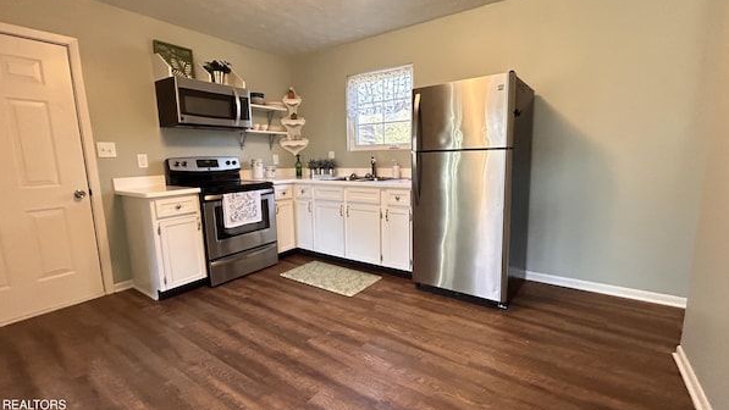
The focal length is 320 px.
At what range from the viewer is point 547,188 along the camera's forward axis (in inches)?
109

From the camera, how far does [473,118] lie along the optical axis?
2314 mm

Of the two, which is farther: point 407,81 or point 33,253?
point 407,81

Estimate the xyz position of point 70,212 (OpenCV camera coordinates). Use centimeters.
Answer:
(-238, 6, 260)

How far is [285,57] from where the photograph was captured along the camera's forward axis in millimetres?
4245

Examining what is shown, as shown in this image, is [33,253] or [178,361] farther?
[33,253]

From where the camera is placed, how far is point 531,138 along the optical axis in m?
2.74

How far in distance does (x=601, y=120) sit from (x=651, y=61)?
0.46 meters

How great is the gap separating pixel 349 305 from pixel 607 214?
2165 mm

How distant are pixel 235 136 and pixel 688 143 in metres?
4.05

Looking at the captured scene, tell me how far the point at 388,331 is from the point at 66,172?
9.18 feet

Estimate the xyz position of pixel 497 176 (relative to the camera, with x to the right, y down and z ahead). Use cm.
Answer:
(95, -20, 228)

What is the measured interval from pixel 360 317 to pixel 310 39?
3.05m

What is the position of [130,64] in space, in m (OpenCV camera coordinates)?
(-2.09, -1.26, 2.87)

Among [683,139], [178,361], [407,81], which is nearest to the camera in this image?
[178,361]

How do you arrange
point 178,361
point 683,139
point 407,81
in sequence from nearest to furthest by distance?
1. point 178,361
2. point 683,139
3. point 407,81

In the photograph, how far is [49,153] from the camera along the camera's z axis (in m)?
2.47

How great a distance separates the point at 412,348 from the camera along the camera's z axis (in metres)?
1.95

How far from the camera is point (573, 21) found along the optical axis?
2516mm

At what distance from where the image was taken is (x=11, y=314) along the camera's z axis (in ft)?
7.69

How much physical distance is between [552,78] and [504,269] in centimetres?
163

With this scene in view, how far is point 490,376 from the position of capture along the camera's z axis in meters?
1.68

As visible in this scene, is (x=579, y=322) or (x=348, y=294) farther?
(x=348, y=294)
